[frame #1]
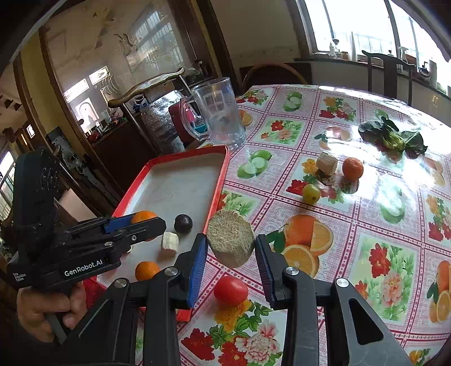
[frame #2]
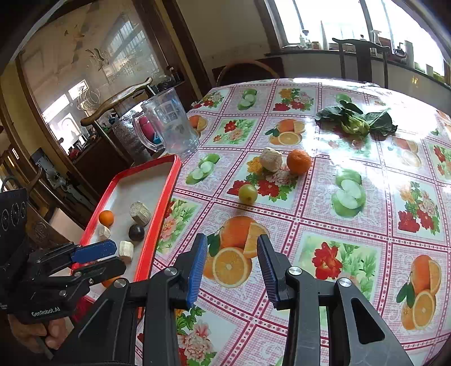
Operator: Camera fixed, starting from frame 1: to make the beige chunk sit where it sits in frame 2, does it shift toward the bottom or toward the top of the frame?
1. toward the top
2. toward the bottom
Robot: 1
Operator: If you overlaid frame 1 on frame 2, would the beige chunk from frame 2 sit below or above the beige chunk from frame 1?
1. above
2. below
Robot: 1
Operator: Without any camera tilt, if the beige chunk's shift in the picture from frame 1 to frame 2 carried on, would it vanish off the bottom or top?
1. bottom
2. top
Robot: 2
